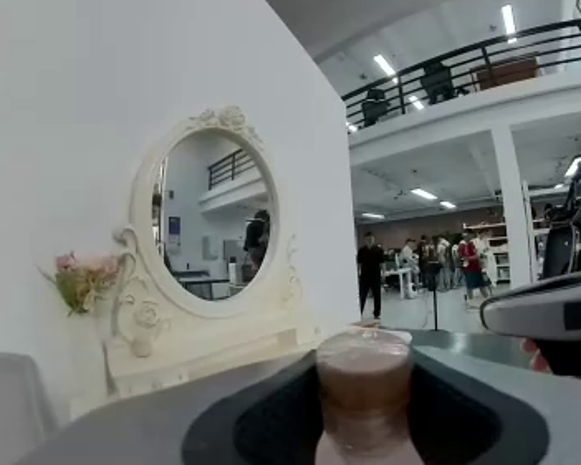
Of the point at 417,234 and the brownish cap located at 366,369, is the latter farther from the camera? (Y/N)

N

